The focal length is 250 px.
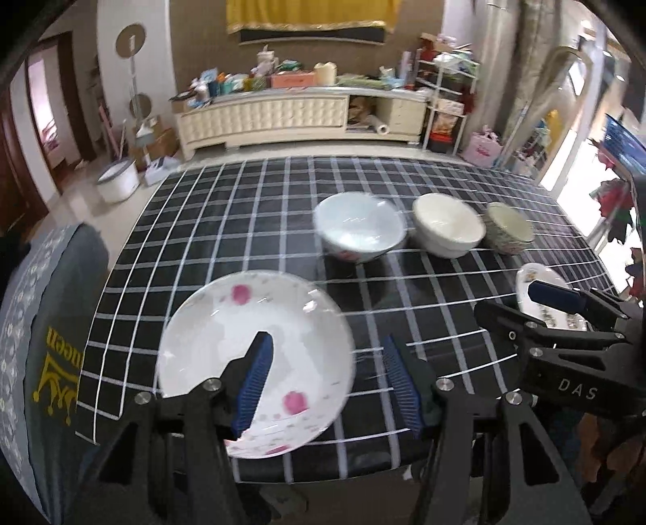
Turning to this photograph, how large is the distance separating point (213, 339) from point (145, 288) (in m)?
0.153

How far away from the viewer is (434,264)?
33.4 cm

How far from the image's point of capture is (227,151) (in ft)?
4.803

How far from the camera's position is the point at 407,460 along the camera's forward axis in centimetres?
17.7

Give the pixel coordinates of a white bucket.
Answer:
(117, 182)

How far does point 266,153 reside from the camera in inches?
56.26

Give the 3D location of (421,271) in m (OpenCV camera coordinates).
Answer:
(0.130, 0.000, 0.325)

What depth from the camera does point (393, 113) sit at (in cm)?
143.5

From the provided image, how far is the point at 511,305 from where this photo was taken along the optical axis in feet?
0.957

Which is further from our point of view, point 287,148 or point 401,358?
point 287,148

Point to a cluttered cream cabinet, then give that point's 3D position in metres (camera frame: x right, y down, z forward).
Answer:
[283,117], at (-0.280, -0.986, 1.353)

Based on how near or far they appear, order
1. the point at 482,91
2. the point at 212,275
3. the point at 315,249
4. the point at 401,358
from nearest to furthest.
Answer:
the point at 401,358
the point at 212,275
the point at 315,249
the point at 482,91

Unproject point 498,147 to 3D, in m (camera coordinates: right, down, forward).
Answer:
(1.323, -0.957, 1.396)

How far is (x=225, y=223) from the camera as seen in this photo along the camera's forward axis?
371 mm

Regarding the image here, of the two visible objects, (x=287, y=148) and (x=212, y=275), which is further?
(x=287, y=148)

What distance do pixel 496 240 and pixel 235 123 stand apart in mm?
1591

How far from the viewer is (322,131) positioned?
1.472 meters

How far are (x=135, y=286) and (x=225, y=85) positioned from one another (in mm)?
1479

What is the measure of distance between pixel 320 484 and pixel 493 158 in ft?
7.106
